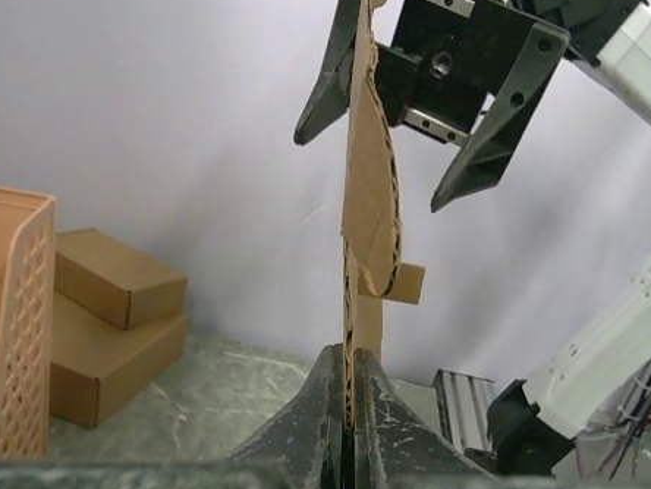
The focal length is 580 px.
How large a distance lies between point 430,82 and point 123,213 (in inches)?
23.03

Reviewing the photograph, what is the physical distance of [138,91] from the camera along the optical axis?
0.793 m

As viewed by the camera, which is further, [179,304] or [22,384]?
[179,304]

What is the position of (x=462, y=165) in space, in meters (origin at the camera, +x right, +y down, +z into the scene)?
(0.080, -0.046, 0.333)

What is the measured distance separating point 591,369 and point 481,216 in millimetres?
331

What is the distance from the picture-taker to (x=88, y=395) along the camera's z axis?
596mm

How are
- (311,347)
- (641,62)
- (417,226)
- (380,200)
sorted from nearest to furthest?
(380,200), (641,62), (417,226), (311,347)

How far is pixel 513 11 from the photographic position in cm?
33.8

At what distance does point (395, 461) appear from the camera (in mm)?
75

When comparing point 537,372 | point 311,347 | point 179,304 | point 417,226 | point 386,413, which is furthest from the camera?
point 311,347

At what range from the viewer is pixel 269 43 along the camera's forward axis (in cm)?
75.9

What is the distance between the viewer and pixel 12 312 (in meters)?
0.395

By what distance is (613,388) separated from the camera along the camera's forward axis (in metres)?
0.516

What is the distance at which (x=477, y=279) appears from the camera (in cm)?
83.7

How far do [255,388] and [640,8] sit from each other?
57.8cm

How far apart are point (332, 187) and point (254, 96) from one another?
15.8cm

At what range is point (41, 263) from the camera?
445 millimetres

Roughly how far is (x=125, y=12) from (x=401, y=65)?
1.701 ft

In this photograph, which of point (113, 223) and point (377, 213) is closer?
point (377, 213)

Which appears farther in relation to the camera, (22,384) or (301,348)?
(301,348)

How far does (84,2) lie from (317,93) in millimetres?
551

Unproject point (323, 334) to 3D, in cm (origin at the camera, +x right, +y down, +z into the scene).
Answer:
(-0.3, 13.8, 87.9)

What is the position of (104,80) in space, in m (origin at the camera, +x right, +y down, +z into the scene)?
(-0.292, -0.217, 0.793)
